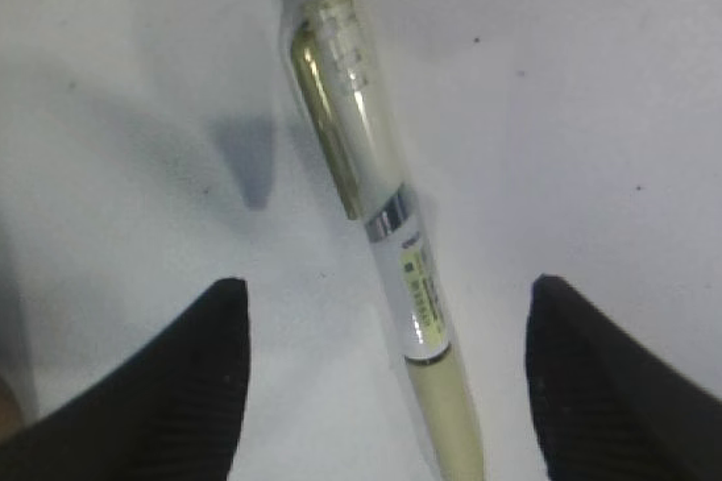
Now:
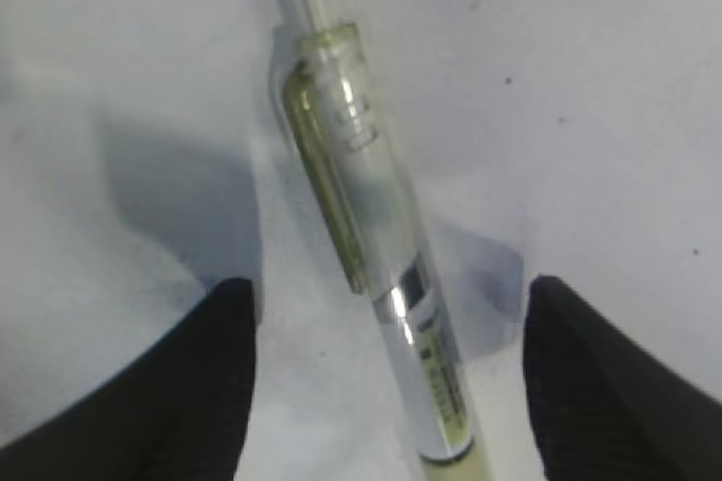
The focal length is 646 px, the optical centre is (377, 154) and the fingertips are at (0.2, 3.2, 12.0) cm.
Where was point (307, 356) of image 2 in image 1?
[310, 275]
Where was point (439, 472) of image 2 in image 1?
[420, 370]
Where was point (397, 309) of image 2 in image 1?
[384, 228]
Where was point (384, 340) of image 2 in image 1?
[375, 259]
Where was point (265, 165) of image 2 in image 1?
[275, 111]
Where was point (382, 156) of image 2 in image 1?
[372, 99]
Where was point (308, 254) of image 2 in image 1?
[311, 189]
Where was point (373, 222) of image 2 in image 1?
[364, 154]
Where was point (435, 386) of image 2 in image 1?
[417, 296]
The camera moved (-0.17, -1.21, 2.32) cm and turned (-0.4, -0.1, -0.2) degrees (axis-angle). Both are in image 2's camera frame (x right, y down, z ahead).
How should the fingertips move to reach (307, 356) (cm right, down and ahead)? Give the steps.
Same point in image 1: (310, 275)
Lens distortion: small
Without the rotation = (310, 275) rotated by (0.4, 0.1, 0.2) degrees = (311, 270)
Parallax in y = 270 − 356 = -86 px
Pixels from centre = 270 − 154 = 116 px
Depth = (focal length × move down − pixels from centre × move ahead) ÷ parallax = (646 × (-1.21) − 116 × 2.32) ÷ (-86) = (-781.66 − 269.12) ÷ (-86) = -1050.78 ÷ (-86) = 12.2 cm
Right of the camera = (x − centre x) × depth ÷ focal length = (307 − 377) × 12.2 ÷ 646 = -1.3 cm
Down from the camera = (y − centre y) × depth ÷ focal length = (356 − 154) × 12.2 ÷ 646 = 3.8 cm
From the fingertips = (right, down, depth) − fingertips = (-1.3, 3.8, 12.2) − (0.2, 3.2, 12.0) = (-1.5, 0.6, 0.2) cm
Would the fingertips close on that exact spot? yes
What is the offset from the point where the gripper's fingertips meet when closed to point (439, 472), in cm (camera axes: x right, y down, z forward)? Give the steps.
Same point in image 1: (420, 370)
Lens distortion: small
Without the rotation = (420, 370) rotated by (0.4, 0.1, 0.2) degrees = (420, 365)
Parallax in y = 365 − 472 = -107 px
Pixels from centre = 365 − 154 = 211 px
Depth = (focal length × move down − pixels from centre × move ahead) ÷ parallax = (646 × (-1.21) − 211 × 2.32) ÷ (-107) = (-781.66 − 489.52) ÷ (-107) = -1271.18 ÷ (-107) = 11.9 cm
Right of the camera = (x − centre x) × depth ÷ focal length = (439 − 377) × 11.9 ÷ 646 = 1.1 cm
Down from the camera = (y − centre y) × depth ÷ focal length = (472 − 154) × 11.9 ÷ 646 = 5.9 cm
From the fingertips = (right, down, depth) − fingertips = (1.1, 5.9, 11.9) − (0.2, 3.2, 12.0) = (0.9, 2.7, -0.1) cm
Would the fingertips close on that exact spot? no
